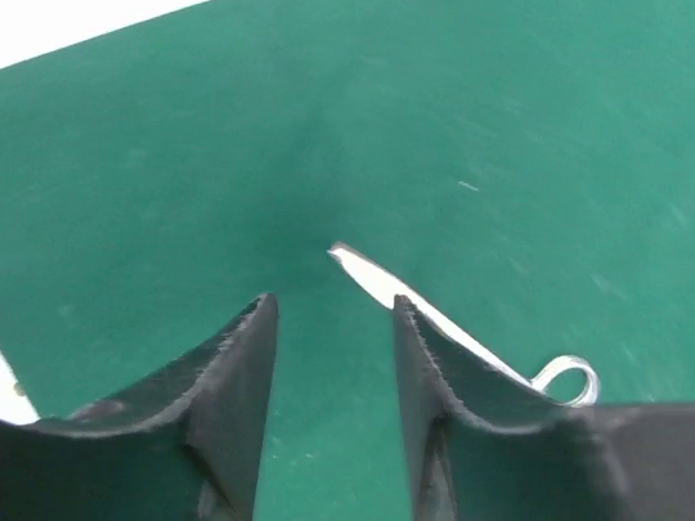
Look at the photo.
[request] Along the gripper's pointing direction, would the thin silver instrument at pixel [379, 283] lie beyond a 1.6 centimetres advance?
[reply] Yep
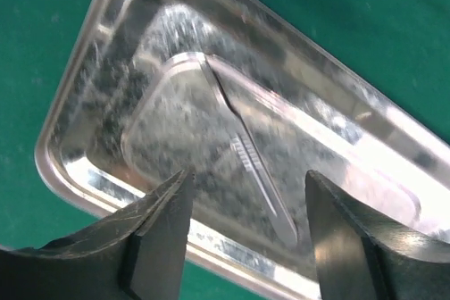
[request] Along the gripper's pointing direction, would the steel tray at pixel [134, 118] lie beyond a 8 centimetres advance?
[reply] Nope
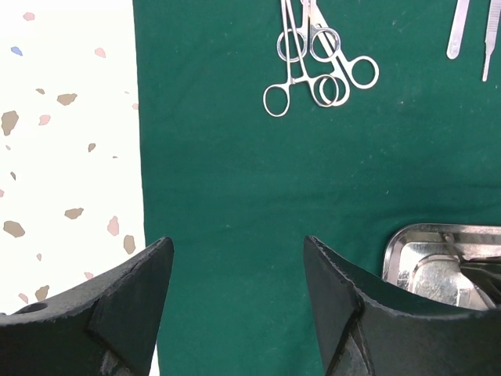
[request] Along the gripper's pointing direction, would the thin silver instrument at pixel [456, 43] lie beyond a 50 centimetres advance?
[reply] Nope
